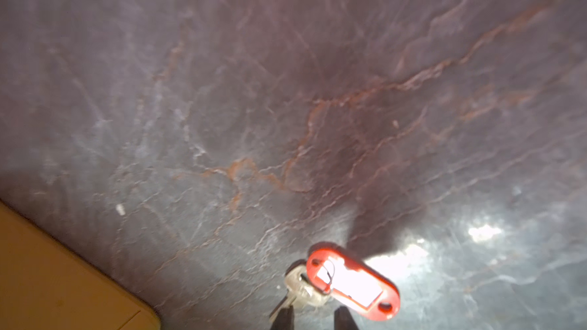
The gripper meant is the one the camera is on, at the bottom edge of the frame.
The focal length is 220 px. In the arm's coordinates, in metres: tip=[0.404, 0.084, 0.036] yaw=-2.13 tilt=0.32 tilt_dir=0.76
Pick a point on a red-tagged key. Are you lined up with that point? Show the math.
Red-tagged key: pixel (339, 274)
Spot straight below the gripper: (324, 284)
Error right in the image ~ 0.007 m
Error up in the image ~ 0.007 m
Image right, in the arm's axes = (cos(yaw), sin(yaw)) = (cos(-2.13), sin(-2.13)) = (-0.531, -0.848)
Image up, in the arm's axes = (-sin(yaw), cos(yaw)) = (0.848, -0.531)
Move = error right * image right + error up * image up = 0.007 * (-0.531, -0.848) + 0.007 * (0.848, -0.531) = (0.002, -0.010) m
New position = tip + move = (0.404, 0.084) + (0.002, -0.010) = (0.406, 0.074) m
Distance to move = sqrt(0.002**2 + (-0.010)**2) = 0.010 m
Lined up (within 0.02 m)? 0.010 < 0.02, so yes
